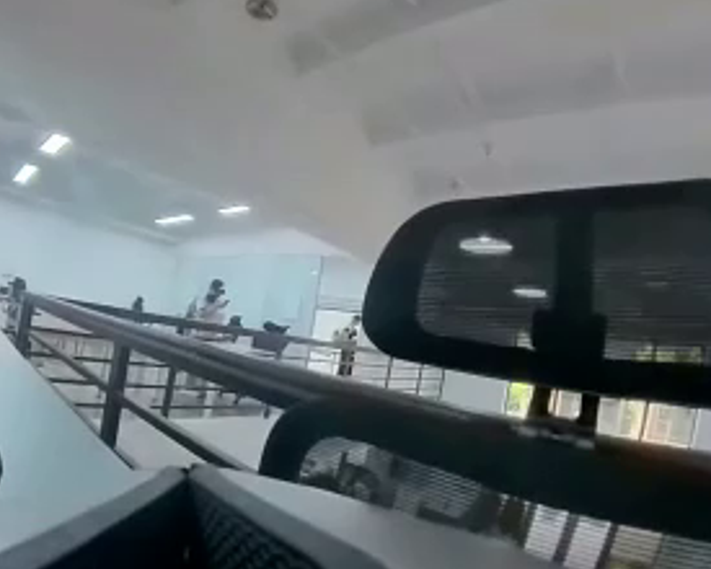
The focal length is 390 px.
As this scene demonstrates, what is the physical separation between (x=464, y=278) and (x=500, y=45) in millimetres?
3862

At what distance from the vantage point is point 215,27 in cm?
304.7

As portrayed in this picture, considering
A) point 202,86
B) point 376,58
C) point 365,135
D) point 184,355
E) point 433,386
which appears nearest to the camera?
point 184,355

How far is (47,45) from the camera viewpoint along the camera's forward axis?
1898 mm

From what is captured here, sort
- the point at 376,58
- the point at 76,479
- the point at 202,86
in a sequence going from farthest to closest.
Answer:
the point at 376,58, the point at 202,86, the point at 76,479

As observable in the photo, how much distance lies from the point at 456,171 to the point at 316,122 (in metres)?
2.005

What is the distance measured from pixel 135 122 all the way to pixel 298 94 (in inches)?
77.88

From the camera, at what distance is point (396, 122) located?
182.67 inches

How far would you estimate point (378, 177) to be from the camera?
553.7 centimetres

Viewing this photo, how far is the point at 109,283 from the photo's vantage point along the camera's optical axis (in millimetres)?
5441

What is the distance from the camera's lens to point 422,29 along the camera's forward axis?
3285 millimetres

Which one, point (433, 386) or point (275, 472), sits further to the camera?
point (433, 386)

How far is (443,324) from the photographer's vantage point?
0.395 m

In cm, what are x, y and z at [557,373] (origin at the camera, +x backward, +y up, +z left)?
(-35.4, -7.6, -18.0)

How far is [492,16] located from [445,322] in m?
3.688

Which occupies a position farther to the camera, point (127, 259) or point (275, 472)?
point (127, 259)

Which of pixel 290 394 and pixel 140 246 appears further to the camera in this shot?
pixel 140 246

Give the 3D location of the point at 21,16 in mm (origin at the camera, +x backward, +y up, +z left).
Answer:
(-1688, 1942, 2105)

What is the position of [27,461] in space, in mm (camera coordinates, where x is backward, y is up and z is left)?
(-513, -351, 577)

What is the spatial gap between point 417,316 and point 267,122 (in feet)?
12.802

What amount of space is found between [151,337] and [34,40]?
2.608m

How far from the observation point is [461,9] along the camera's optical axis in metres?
2.958

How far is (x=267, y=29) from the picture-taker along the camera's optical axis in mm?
3245
